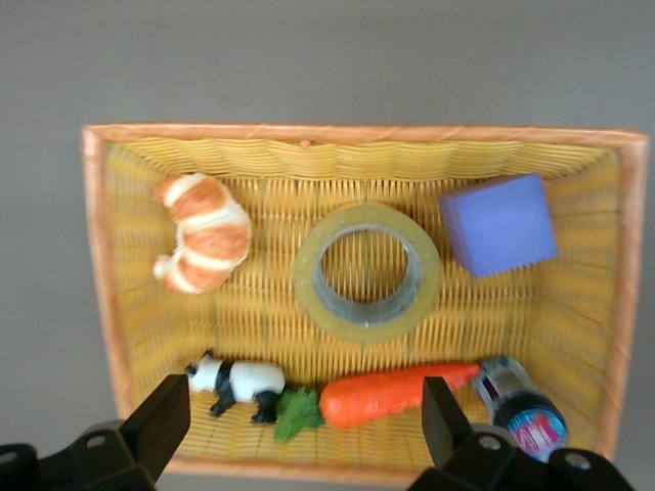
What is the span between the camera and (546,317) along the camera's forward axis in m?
0.341

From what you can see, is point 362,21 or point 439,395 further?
point 362,21

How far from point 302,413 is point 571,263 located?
0.846 feet

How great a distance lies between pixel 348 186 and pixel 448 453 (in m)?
0.254

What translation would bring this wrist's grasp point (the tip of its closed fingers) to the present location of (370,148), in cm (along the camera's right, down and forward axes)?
(3.9, -13.5, 12.2)

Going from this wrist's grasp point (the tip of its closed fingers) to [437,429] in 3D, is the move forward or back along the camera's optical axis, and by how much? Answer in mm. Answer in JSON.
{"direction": "back", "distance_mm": 36}

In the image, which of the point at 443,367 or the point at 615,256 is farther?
the point at 443,367

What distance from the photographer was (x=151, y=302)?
0.344 meters

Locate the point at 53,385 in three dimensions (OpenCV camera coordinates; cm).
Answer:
(-27.8, 13.6, 39.4)

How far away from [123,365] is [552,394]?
1.190 feet

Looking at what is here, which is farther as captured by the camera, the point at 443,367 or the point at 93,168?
the point at 443,367

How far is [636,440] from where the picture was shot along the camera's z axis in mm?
377

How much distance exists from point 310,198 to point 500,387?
0.219 m

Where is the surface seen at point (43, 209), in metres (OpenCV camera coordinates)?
(-0.263, -0.037, 0.360)

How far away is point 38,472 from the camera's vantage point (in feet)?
0.331

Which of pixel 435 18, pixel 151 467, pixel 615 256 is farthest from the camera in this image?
pixel 435 18

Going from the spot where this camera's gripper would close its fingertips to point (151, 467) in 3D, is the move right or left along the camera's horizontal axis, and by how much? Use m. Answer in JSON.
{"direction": "left", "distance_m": 0.045}

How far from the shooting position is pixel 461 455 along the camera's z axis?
0.101m

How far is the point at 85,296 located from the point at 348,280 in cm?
25.1

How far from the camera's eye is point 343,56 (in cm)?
32.4

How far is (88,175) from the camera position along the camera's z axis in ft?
0.948

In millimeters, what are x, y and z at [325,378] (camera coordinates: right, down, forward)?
(-4, 121, 371)

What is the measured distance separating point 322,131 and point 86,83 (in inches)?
8.73

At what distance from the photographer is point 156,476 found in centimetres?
12.5

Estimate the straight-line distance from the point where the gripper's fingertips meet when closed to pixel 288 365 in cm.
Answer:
21.5

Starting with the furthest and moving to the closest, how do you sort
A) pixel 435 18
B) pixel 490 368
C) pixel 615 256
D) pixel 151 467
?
1. pixel 490 368
2. pixel 435 18
3. pixel 615 256
4. pixel 151 467

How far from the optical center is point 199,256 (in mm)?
306
